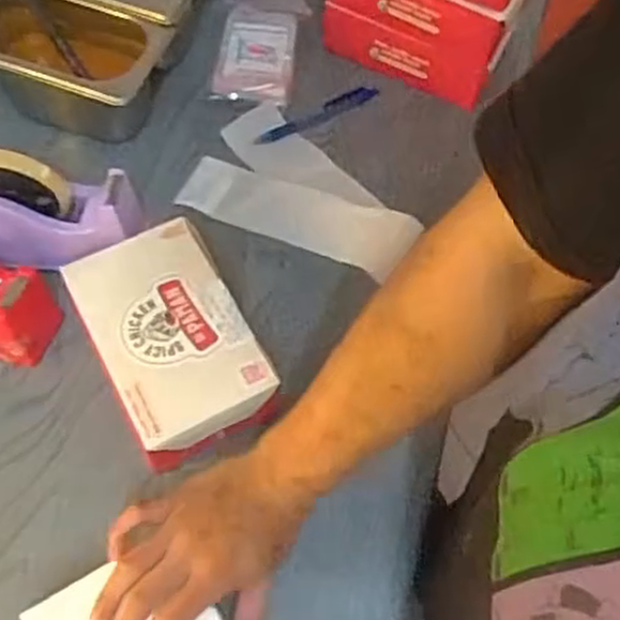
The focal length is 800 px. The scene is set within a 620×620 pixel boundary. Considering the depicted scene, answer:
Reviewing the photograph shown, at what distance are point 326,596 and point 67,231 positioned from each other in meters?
0.358

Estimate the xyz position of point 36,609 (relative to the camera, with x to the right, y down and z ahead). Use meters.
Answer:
(-0.179, 0.196, 0.527)

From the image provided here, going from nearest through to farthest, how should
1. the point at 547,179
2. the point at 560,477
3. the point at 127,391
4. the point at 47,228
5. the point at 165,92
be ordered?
the point at 560,477 < the point at 547,179 < the point at 127,391 < the point at 47,228 < the point at 165,92

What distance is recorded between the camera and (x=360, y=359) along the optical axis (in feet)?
1.562

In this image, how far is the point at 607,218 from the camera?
37.0 centimetres

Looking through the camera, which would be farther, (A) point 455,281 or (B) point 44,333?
(B) point 44,333

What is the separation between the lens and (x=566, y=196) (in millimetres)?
370

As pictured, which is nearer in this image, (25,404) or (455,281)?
(455,281)

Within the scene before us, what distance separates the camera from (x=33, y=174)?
657mm

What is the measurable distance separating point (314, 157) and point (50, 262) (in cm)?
26.8

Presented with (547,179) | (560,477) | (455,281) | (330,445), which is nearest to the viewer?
(560,477)

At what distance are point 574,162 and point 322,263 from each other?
0.353m

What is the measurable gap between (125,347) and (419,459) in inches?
9.69

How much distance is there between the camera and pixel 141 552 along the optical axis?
0.521 m

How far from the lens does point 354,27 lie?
2.648 feet

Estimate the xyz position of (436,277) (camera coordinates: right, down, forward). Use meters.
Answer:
(0.065, -0.017, 0.415)

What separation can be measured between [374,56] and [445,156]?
13.2 cm

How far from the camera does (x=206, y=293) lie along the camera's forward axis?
636 millimetres

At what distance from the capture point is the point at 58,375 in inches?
25.84

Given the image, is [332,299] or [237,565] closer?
[237,565]

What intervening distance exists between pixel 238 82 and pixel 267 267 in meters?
0.215

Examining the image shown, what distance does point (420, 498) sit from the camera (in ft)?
2.074

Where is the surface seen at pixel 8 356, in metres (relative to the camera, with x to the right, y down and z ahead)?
(-0.245, 0.037, 0.652)
